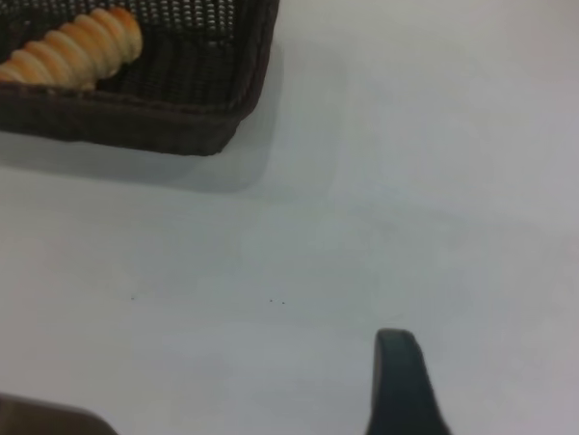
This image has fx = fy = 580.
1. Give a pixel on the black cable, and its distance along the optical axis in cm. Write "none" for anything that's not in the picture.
none
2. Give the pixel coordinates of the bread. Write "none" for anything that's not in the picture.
69,49
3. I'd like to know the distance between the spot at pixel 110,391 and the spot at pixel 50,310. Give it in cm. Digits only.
8.1
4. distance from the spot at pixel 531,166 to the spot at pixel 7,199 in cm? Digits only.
45.6
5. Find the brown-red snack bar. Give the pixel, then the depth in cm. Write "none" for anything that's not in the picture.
none
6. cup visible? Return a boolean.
false
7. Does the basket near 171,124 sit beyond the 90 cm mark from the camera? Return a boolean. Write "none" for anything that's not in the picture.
false
